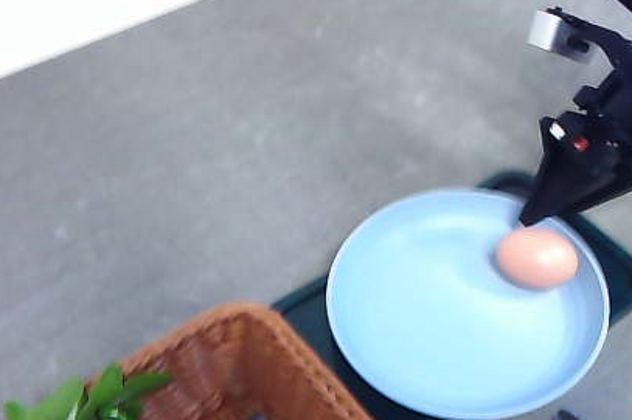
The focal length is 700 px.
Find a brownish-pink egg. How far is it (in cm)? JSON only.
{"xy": [536, 256], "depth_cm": 53.2}
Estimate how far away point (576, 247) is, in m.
0.559
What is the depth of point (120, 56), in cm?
72.7
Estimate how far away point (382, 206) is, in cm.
60.3
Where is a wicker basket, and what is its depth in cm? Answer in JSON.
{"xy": [236, 363], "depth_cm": 46.8}
